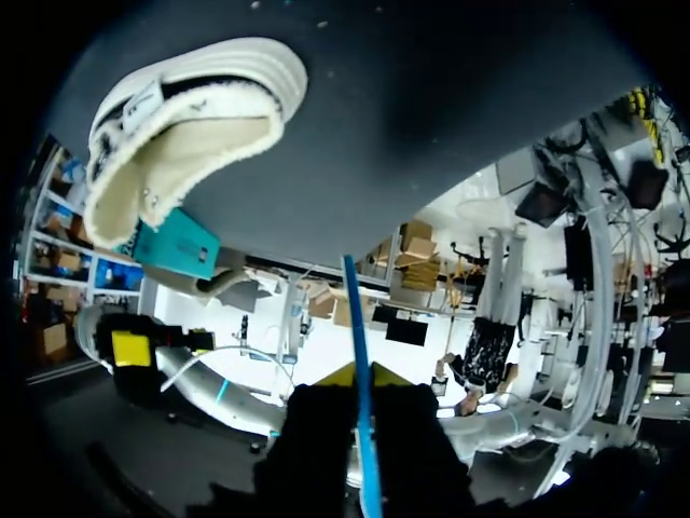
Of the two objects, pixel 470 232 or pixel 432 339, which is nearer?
pixel 470 232

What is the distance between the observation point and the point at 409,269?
117.27 inches

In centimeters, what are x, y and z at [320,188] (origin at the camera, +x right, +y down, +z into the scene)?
(-4.7, -10.5, 25.3)

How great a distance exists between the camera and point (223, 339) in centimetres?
295.6

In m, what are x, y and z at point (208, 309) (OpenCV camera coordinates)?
(-2.355, 0.510, 2.913)

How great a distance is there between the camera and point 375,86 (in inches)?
4.08

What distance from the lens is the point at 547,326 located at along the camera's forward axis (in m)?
3.383

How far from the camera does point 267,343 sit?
2977 mm

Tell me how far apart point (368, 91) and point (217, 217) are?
18.13 inches

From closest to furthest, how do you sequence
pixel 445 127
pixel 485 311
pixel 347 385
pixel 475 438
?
pixel 347 385
pixel 445 127
pixel 475 438
pixel 485 311

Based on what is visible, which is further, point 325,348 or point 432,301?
point 432,301

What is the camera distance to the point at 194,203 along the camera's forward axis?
1.144 feet

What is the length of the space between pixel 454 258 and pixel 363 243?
2.599m

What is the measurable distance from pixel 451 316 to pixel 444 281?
0.822 m

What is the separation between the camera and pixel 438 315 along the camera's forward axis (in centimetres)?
318.9

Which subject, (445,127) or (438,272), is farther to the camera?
(438,272)

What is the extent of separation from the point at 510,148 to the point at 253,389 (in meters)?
3.816

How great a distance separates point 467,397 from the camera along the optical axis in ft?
4.858

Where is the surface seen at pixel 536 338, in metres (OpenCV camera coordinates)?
(3.604, 1.268, 3.460)

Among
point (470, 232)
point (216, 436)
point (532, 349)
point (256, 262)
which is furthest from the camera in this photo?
point (532, 349)

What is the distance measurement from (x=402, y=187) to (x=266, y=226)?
329 millimetres

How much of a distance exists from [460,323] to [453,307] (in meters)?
0.827

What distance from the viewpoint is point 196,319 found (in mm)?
2857
